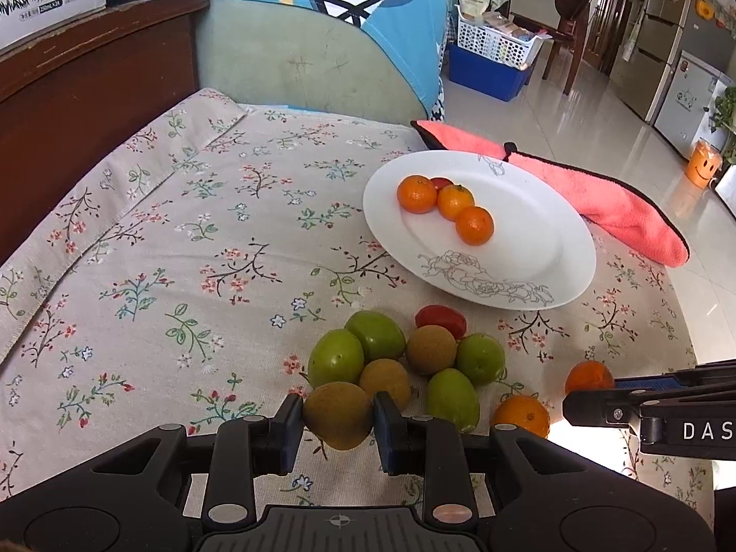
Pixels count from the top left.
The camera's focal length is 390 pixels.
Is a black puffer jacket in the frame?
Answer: no
Can you see a brown fruit?
Answer: yes
